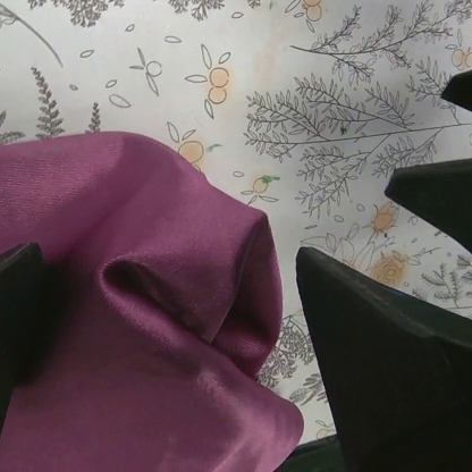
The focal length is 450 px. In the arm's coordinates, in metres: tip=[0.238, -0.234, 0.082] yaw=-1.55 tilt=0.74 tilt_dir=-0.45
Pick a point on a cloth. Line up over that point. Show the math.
Cloth: at (196, 302)
Spot straight below the gripper: (167, 257)
Gap right in the image ≈ 0.004 m
Gap up in the image ≈ -0.010 m
Image right, in the arm's axes = (cos(yaw), sin(yaw)) = (cos(-1.55), sin(-1.55)) = (0.021, -1.000)
Image up, in the arm's axes = (-sin(yaw), cos(yaw)) = (1.000, 0.021)
Move = gap right · image right + gap up · image up = 0.004 · (0.021, -1.000) + (-0.010) · (1.000, 0.021) = (-0.010, -0.004) m
New position = tip + move = (0.238, -0.234) + (-0.010, -0.004) = (0.228, -0.238) m
Length of the move = √((-0.010)² + (-0.004)²) = 0.011 m
Lined up before the move (within 0.02 m)? 0.011 < 0.02, so yes
